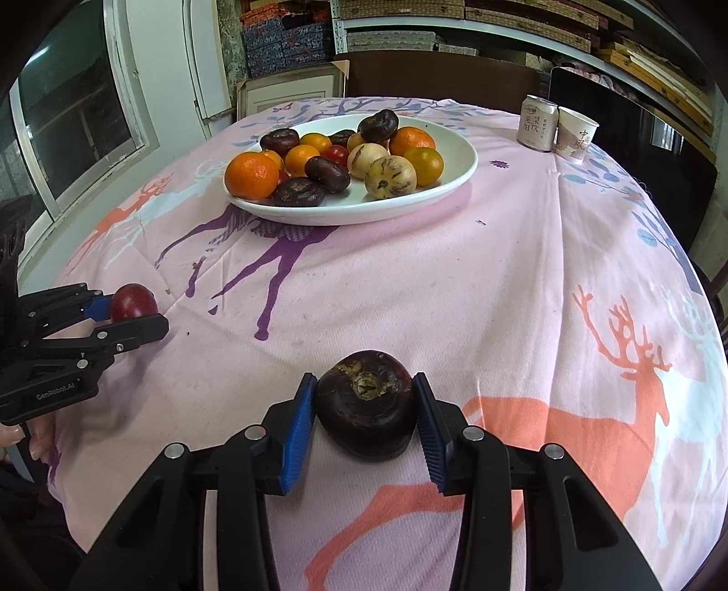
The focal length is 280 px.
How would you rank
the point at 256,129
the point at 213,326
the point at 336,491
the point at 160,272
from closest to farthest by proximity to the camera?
1. the point at 336,491
2. the point at 213,326
3. the point at 160,272
4. the point at 256,129

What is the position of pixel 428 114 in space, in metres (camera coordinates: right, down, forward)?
(0.119, -0.370, 0.427)

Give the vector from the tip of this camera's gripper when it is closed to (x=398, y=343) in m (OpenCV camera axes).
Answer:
(0.016, -0.019, 0.020)

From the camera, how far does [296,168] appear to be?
0.242 m

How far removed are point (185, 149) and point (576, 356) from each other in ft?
5.321

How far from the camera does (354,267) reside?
186mm

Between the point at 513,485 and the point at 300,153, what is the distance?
0.951 feet

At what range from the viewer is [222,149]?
38.3cm

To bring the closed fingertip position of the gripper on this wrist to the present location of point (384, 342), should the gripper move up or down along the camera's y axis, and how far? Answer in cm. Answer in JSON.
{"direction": "up", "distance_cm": 1.9}

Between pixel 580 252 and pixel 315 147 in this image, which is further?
pixel 315 147

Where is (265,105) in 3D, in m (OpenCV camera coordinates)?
(-0.514, -1.050, 1.090)

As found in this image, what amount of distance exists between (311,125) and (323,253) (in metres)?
0.245

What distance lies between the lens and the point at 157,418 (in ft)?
0.401

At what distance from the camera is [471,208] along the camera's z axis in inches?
8.81

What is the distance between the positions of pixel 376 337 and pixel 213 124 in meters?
1.636

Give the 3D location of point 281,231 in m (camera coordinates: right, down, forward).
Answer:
(-0.069, -0.064, 0.214)

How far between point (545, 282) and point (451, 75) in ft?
3.809

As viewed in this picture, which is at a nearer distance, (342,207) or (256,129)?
(342,207)

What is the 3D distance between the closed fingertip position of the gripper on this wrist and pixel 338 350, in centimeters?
2.9

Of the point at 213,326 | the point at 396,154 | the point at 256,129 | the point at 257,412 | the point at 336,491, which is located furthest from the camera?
the point at 256,129

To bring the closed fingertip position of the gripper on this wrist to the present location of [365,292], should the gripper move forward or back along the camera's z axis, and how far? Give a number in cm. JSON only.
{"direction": "forward", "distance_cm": 4.4}

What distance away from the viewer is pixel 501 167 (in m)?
0.281

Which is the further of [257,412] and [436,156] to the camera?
[436,156]

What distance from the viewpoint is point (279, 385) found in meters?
0.136

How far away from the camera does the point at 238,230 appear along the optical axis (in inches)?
8.89

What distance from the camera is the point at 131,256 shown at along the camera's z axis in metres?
0.224

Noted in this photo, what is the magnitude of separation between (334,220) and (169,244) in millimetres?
184
